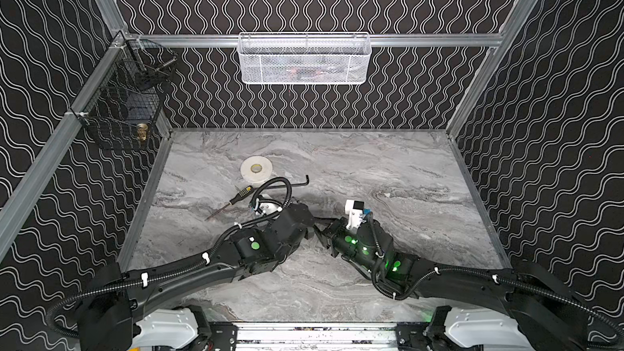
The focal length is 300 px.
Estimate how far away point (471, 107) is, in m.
1.131
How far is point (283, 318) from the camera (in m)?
0.792
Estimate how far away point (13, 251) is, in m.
0.579
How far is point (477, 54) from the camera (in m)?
1.002
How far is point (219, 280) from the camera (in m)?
0.504
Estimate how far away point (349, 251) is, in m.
0.675
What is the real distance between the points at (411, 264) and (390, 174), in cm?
52.7
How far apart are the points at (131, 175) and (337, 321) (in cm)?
79.9
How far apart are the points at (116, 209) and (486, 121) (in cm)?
126.1
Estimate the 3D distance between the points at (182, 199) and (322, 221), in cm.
52.5
